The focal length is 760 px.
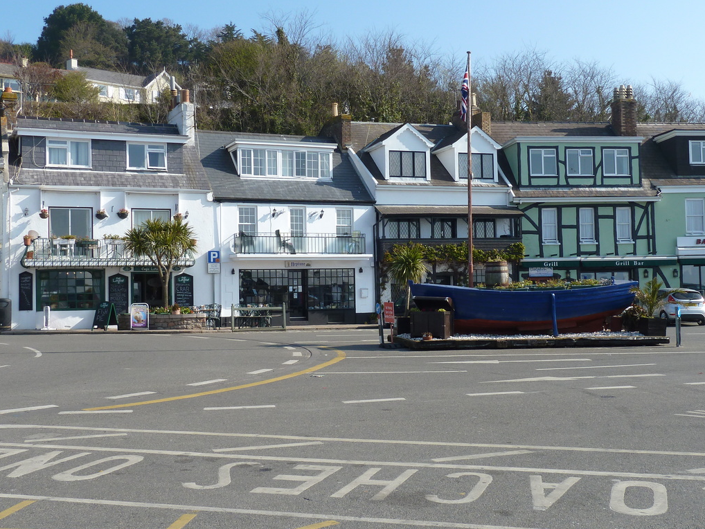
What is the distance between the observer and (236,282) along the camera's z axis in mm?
35511

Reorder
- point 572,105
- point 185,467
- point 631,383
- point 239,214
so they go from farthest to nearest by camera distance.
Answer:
point 572,105, point 239,214, point 631,383, point 185,467

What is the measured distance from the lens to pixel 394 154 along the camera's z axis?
38243 mm

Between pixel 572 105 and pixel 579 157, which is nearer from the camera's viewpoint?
pixel 579 157

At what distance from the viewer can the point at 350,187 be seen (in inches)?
1503

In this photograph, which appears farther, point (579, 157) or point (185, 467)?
point (579, 157)

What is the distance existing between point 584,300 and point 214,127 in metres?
34.3

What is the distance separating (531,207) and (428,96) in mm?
17558

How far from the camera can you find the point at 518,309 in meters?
21.4

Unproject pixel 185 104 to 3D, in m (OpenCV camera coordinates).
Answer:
(-8.09, -7.79, 36.92)

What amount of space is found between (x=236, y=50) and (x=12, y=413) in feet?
155

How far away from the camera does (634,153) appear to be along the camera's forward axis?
4041 cm

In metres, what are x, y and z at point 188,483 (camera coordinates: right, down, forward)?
(-1.42, 1.90, 6.61)

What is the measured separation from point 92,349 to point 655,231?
3004cm

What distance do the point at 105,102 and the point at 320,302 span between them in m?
31.7

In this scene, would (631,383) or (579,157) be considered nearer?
(631,383)

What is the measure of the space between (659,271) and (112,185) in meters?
27.7

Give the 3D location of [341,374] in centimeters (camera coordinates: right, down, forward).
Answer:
(-22, 210, 1440)

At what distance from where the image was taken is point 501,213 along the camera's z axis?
3783 centimetres

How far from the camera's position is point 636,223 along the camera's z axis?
39.6 metres

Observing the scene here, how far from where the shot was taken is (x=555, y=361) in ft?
55.5

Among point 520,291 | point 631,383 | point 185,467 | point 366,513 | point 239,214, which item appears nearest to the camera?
point 366,513

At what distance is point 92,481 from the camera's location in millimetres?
6715
